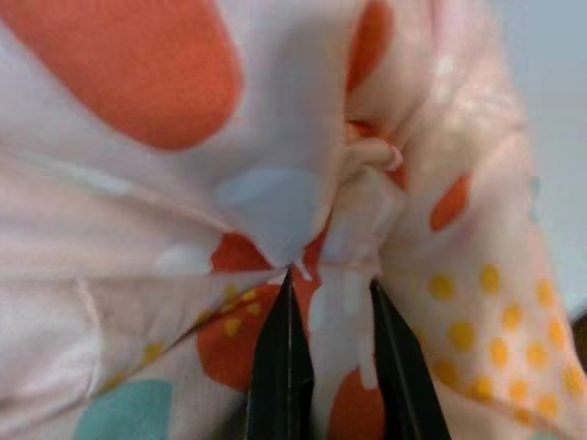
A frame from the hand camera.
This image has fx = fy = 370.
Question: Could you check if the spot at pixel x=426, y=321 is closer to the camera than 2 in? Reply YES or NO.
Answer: NO

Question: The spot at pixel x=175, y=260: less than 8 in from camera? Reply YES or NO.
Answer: YES

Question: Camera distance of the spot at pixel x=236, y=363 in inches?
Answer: 3.3 in

